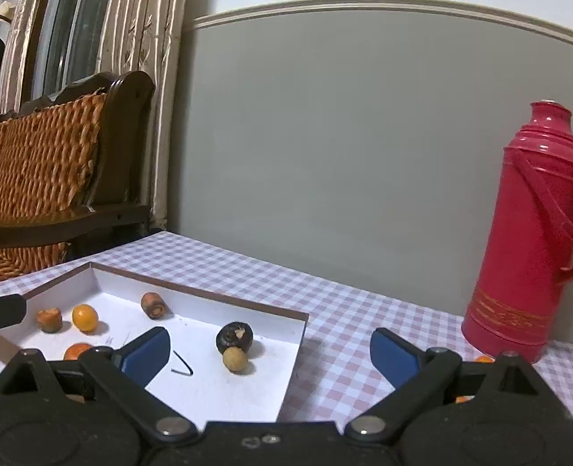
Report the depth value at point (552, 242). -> It's about 32.0 cm away.
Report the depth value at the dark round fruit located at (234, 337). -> It's about 34.2 cm away.
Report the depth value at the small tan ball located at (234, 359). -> It's about 31.5 cm away.
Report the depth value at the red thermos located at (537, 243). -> It's about 33.5 cm away.
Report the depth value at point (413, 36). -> It's about 49.6 cm away.
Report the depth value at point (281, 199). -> It's about 68.0 cm away.
